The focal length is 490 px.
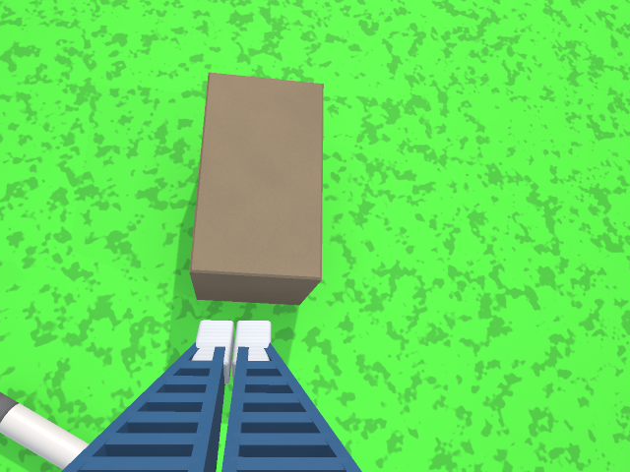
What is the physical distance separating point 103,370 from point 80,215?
0.070 meters

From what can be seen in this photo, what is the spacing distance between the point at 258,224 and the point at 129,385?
9.0 cm

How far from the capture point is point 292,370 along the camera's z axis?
21.2 cm

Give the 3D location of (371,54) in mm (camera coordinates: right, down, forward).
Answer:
(31, -99, 271)

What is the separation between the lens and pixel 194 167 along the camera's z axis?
23.2 centimetres

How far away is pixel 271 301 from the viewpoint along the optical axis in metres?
0.213

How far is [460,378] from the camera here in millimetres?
225

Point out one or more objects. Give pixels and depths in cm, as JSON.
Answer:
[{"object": "box", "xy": [259, 191], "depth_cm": 17.7}]

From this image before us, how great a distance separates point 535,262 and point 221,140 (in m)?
0.166

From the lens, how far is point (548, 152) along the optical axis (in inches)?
10.66

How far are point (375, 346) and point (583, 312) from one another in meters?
0.105

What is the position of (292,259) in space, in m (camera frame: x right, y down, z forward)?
(-0.008, 0.008, 0.171)

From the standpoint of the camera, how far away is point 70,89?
0.764 feet

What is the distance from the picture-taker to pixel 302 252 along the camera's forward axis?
17.3 centimetres

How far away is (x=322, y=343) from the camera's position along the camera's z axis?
0.218 meters
